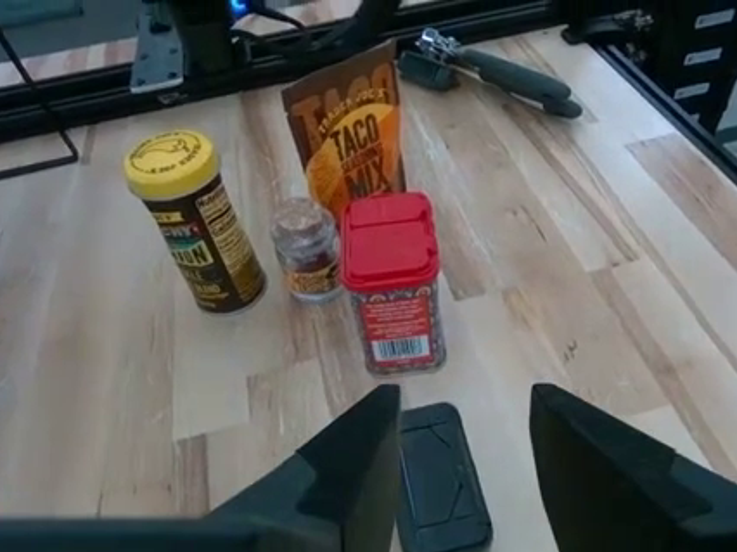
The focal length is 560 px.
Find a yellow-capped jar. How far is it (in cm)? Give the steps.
Pixel: (194, 220)
Edge pixels: (159, 133), (227, 311)
Apparent span = sqrt((227 - 159)^2 + (311 - 133)^2) = 191 px
True span: about 11.3 cm
Depth = focal length * true span / apparent span = 560 * 11.3 / 191 = 33.1 cm
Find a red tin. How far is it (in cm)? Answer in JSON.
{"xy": [390, 284], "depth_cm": 26.7}
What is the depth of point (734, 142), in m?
1.712
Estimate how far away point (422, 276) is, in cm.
26.6
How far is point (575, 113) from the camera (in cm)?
46.2
